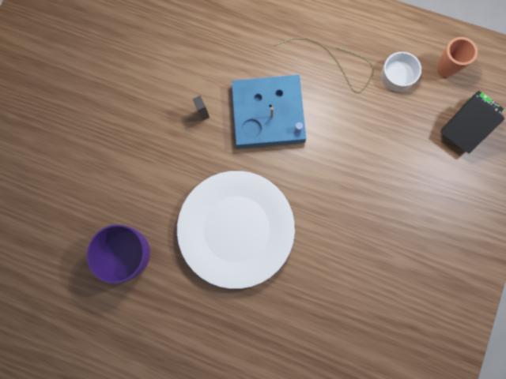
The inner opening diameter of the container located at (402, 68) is 3.0 inches.
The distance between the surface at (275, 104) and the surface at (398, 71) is 11.9 inches.
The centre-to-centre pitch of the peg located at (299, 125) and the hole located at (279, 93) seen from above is 3.8 inches.
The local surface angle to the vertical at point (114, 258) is 90°.
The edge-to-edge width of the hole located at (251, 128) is 1.8 inches.
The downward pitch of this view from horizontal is 80°.
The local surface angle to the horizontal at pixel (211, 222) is 0°.
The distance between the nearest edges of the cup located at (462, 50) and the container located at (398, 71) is 1.7 inches.
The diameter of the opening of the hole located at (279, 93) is 0.7 inches.
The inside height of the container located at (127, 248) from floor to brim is 2.5 inches.
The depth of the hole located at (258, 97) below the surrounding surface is 0.6 inches.
